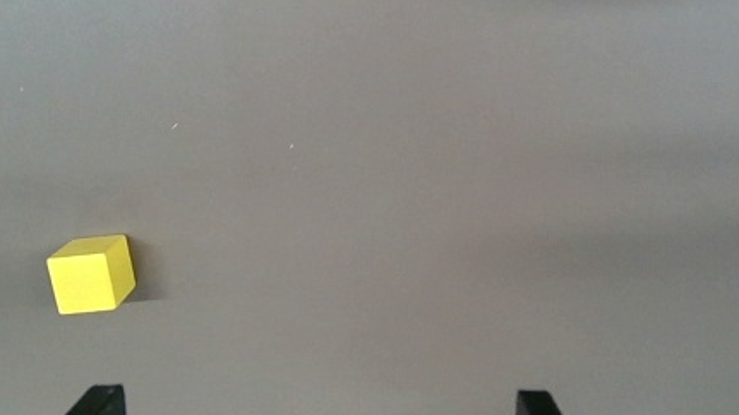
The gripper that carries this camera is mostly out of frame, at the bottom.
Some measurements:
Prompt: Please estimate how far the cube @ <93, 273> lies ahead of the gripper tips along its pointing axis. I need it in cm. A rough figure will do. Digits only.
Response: 37

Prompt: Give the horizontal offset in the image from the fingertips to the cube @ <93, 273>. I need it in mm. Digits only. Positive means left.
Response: 210

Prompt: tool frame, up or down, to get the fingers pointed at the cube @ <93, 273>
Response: down

